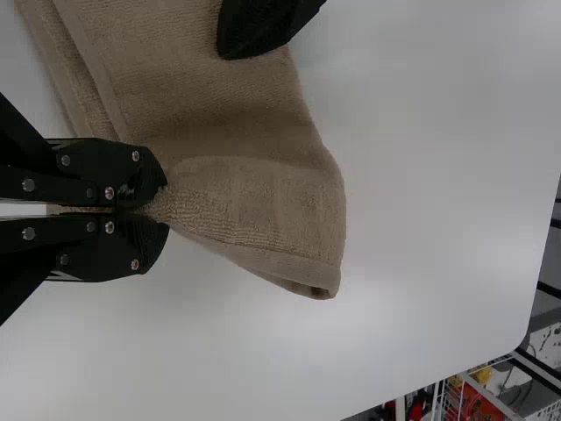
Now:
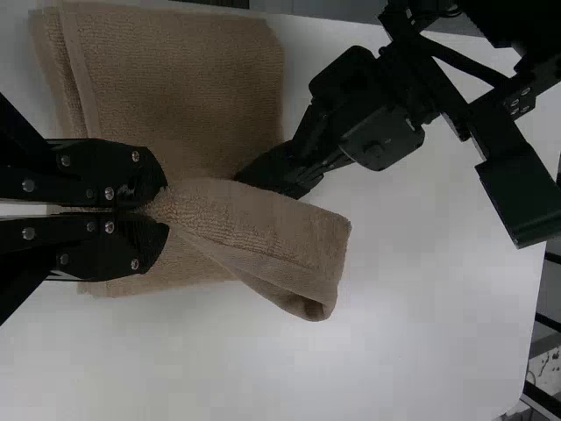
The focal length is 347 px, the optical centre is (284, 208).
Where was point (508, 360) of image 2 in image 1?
[513, 297]
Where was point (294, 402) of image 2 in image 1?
[277, 315]
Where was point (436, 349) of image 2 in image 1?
[436, 275]
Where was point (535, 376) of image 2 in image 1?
[535, 350]
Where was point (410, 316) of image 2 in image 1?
[408, 232]
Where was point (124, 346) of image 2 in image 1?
hidden
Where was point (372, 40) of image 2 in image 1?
out of view
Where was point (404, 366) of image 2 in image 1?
[400, 289]
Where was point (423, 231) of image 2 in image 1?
[425, 134]
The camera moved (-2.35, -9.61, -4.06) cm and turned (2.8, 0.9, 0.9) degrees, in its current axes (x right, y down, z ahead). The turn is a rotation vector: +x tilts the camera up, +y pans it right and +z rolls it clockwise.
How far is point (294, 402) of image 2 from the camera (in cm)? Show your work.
Same point in image 1: (277, 315)
Lens distortion: small
Corrected for the turn = (277, 315) rotated by (-2.8, -0.9, -0.9) degrees = (273, 334)
Disparity in y = 334 - 402 = -68 px
Pixels from centre = 334 - 208 = 126 px
Depth = (focal length × move down - pixels from centre × move ahead) / disparity = (347 × (-9.61) - 126 × (-4.06)) / (-68) = (-3334.67 - (-511.56)) / (-68) = -2823.11 / (-68) = 41.5 cm
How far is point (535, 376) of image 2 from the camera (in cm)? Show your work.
Same point in image 1: (535, 350)
Lens distortion: small
Corrected for the turn = (535, 350) rotated by (-2.8, -0.9, -0.9) degrees = (534, 364)
Disparity in y = 364 - 376 = -12 px
Pixels from centre = 364 - 208 = 156 px
Depth = (focal length × move down - pixels from centre × move ahead) / disparity = (347 × (-9.61) - 156 × (-4.06)) / (-12) = (-3334.67 - (-633.36)) / (-12) = -2701.31 / (-12) = 225.1 cm
